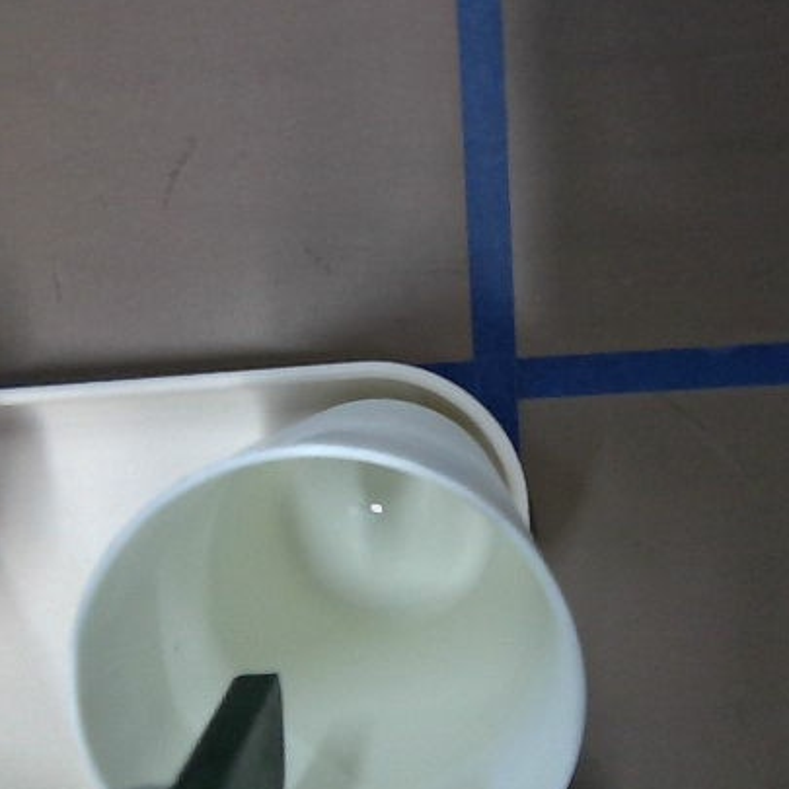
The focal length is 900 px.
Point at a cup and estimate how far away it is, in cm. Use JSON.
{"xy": [355, 560], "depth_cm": 21.8}
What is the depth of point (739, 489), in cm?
21.6
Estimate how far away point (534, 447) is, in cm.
21.4
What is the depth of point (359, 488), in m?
0.21
